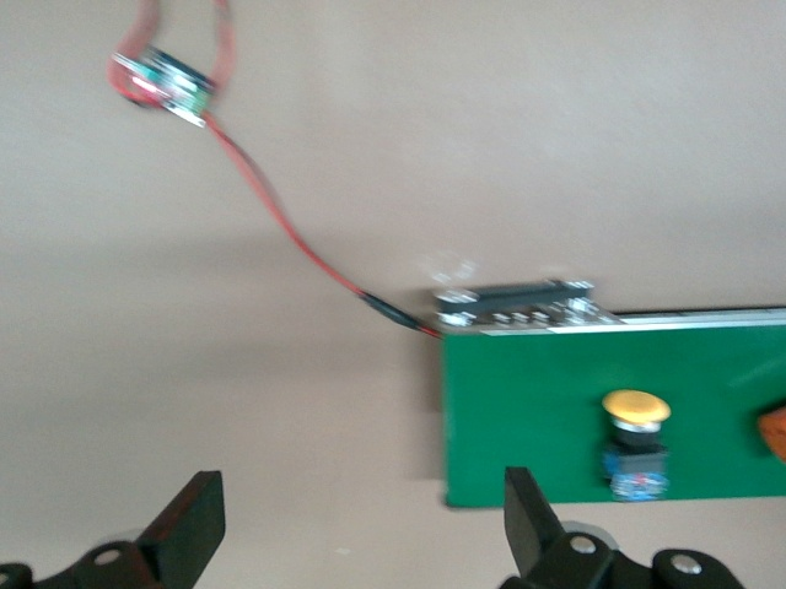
The straight-line distance between the gripper tips and the yellow-capped button is 0.265 m.
